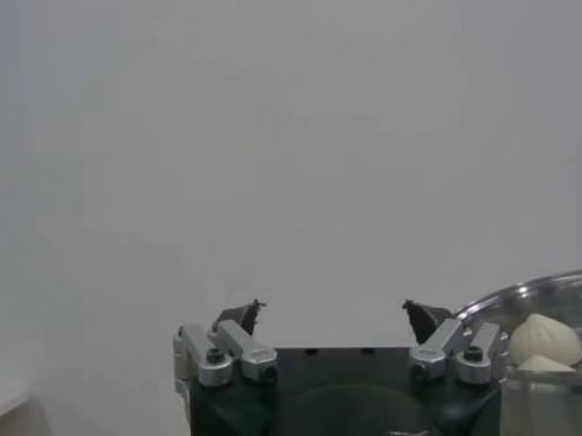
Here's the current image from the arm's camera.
Could you check which is nearer to the camera, the point at (158, 311) or the baozi located at (547, 341)? Tell me briefly. The baozi located at (547, 341) is nearer.
Say which is more distant from the camera: the point at (547, 302) or the point at (93, 222). Tell me briefly. The more distant is the point at (93, 222).
Give me the depth of the point at (287, 154). Tell me briefly. Roughly 69.0 centimeters.
how far away is the point at (170, 369) from the camera in this shot
Tell me briefly. The point at (170, 369) sits about 69.0 centimeters away.
Work out how far the point at (422, 276) is from the camera's viewpoint. Tell me briefly. The camera is 68.1 centimeters from the point at (422, 276).
i need the depth for the point at (277, 284)
Tell me briefly. It's about 68.8 centimeters away.
I'd like to know the distance between the baozi located at (547, 341) and the point at (422, 276). Tell me briefly. I'd say 27.4 centimeters.
